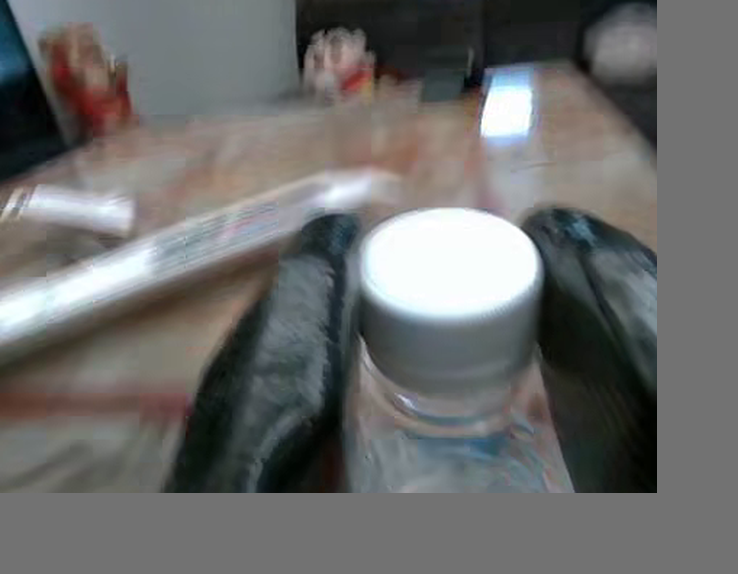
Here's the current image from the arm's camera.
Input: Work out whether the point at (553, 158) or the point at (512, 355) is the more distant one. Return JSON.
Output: {"answer": "point at (553, 158)"}
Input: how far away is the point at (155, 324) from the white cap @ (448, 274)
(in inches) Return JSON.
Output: {"answer_in": 12.1}
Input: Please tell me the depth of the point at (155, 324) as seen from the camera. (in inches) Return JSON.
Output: {"answer_in": 14.2}
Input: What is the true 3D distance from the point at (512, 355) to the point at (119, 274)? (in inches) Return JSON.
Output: {"answer_in": 12.4}
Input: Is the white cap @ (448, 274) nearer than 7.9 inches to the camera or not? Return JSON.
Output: {"answer": true}
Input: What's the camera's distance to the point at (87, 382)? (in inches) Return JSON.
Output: {"answer_in": 12.5}
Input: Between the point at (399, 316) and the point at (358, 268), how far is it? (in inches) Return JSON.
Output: {"answer_in": 0.4}
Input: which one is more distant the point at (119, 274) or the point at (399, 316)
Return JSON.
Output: {"answer": "point at (119, 274)"}
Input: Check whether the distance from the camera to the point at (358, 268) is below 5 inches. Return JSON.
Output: {"answer": true}
